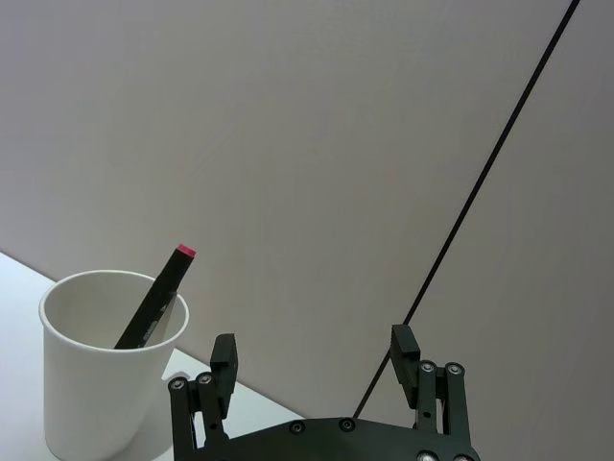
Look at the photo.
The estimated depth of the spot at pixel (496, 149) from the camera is 25.2 cm.
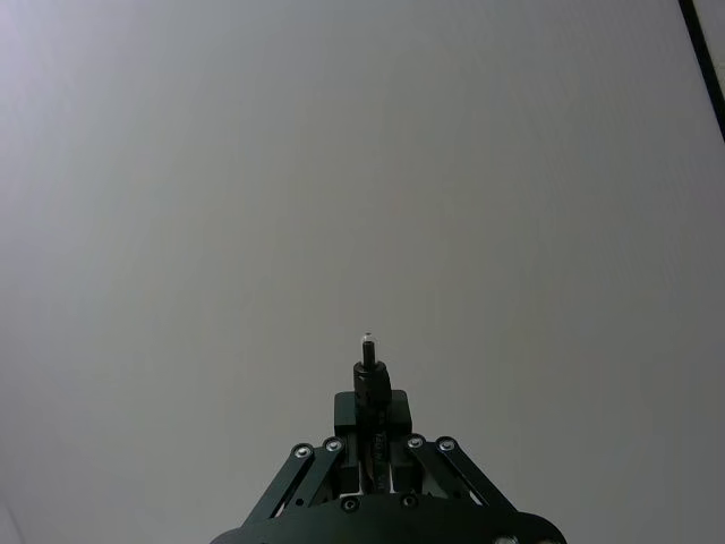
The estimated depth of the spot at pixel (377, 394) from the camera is 15.2 cm.
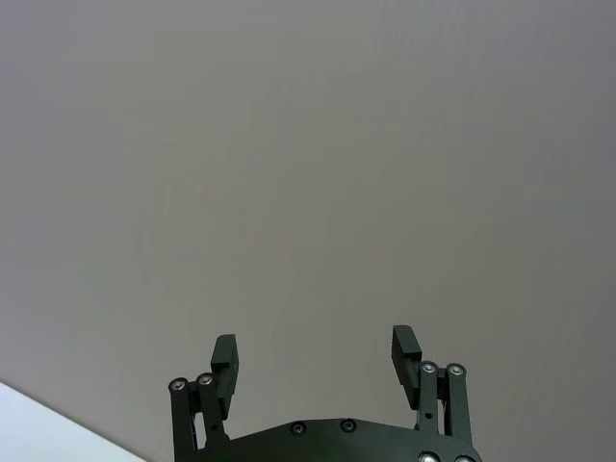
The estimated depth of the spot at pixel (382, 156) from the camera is 21.7 cm.
